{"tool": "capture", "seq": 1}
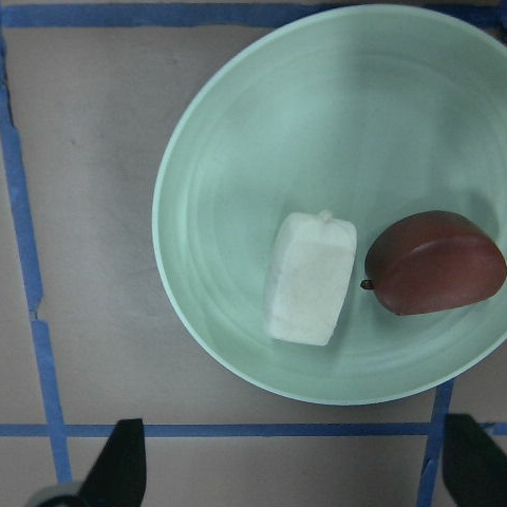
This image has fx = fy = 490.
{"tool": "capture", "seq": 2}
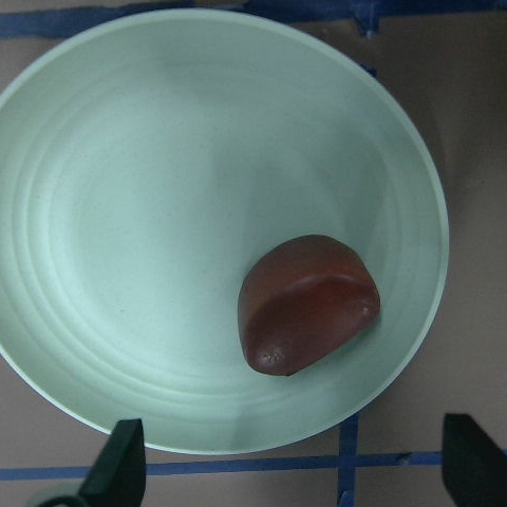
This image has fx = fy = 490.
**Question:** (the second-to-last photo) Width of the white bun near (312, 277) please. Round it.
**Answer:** 4 cm

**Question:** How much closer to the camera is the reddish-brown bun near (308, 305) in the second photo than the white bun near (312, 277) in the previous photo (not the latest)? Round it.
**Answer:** 3 cm

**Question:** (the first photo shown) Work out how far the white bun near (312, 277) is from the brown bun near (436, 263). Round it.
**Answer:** 6 cm

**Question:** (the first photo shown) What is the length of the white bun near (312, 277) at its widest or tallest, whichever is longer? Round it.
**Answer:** 6 cm

